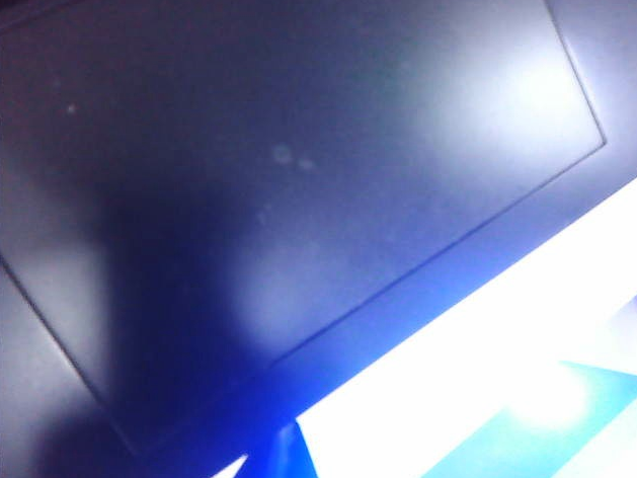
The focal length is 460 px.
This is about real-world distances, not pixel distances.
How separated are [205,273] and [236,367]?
0.056ft

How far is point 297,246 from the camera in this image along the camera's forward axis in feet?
0.255

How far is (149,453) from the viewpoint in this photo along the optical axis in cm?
7.6

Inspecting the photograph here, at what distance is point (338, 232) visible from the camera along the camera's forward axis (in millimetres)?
79

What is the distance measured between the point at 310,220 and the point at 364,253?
0.038 ft

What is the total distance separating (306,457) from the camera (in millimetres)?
84

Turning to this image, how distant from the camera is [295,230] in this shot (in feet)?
0.254

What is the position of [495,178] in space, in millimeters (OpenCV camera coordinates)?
(33, -11, 86)

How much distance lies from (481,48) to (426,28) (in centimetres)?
1.1

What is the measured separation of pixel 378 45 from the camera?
7.7 centimetres

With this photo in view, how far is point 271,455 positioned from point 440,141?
0.063 m

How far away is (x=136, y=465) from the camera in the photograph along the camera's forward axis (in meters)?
0.075

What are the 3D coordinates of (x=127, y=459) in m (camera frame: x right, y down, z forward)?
(-0.031, 0.035, 0.075)

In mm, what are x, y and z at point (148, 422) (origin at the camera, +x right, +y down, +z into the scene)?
(-27, 30, 75)

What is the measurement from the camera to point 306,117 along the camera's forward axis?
76mm

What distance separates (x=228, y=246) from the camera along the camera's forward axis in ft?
0.246

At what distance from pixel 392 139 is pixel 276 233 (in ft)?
0.085
